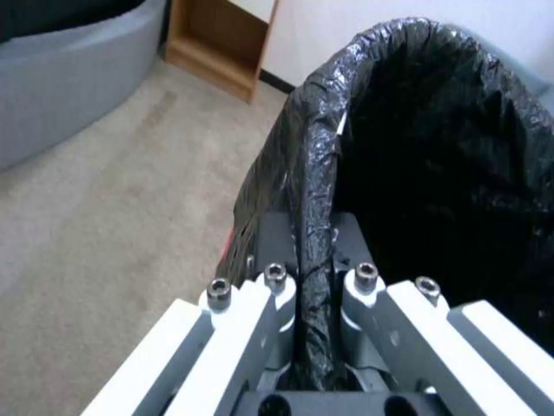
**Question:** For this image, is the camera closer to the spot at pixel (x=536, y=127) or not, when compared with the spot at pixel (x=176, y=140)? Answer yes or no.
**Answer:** yes

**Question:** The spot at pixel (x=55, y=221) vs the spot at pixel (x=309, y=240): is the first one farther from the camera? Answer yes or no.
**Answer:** yes

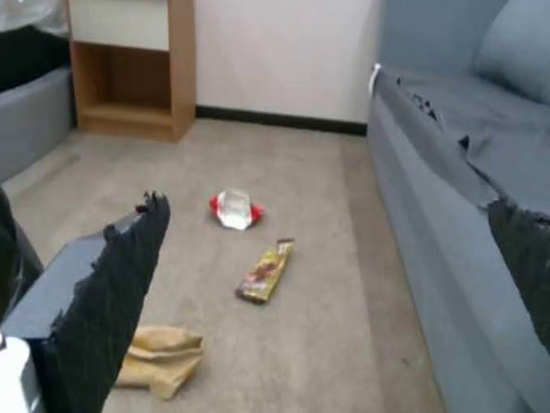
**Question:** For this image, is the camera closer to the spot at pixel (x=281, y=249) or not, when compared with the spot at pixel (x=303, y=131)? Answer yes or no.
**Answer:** yes

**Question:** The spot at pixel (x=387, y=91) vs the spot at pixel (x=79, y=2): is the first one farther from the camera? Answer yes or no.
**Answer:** no

